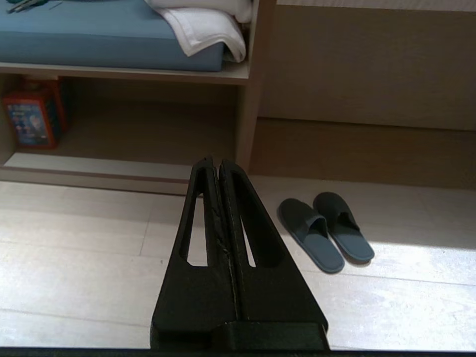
- If you were moving the blue cushion at (x=87, y=34) instead, would you move it left or right, as the camera sees it, to put it dead centre?
- right
- Is the slippers closer to the image's left edge than to its right edge?
- no
- To protect a centred gripper from the slippers, on which side should a bumper pad go, left or right?
- right
